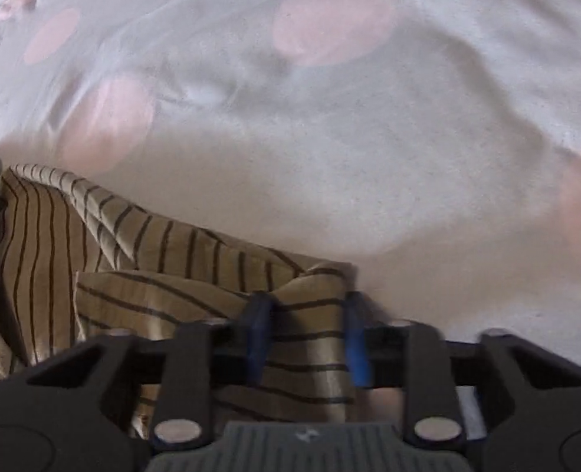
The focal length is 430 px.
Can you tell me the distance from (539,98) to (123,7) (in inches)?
12.72

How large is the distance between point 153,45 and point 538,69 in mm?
245

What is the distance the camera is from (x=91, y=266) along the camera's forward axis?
0.209 m

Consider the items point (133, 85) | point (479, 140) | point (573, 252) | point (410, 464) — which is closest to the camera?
point (410, 464)

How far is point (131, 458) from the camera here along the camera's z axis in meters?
0.054

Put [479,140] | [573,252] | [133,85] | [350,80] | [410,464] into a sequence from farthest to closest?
[133,85] → [350,80] → [479,140] → [573,252] → [410,464]

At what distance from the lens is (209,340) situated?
0.307ft

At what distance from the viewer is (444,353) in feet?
0.280

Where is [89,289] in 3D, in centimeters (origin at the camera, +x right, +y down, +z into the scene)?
(-7.4, 2.1, 15.0)

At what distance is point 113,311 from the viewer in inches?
5.77

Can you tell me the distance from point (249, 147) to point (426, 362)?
156 millimetres

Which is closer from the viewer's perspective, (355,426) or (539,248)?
(355,426)

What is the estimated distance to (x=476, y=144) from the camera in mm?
180

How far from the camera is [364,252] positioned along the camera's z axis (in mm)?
175

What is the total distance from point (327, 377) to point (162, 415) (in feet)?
0.246

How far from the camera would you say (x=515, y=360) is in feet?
0.272

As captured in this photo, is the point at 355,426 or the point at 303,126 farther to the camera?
the point at 303,126

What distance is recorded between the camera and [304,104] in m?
0.214

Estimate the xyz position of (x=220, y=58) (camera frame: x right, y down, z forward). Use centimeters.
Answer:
(-4.3, -10.7, 24.8)

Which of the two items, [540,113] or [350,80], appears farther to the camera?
[350,80]

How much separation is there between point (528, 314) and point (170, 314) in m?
0.130

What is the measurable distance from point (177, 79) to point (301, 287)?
17.5cm

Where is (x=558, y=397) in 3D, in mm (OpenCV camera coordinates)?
(46, 29, 62)
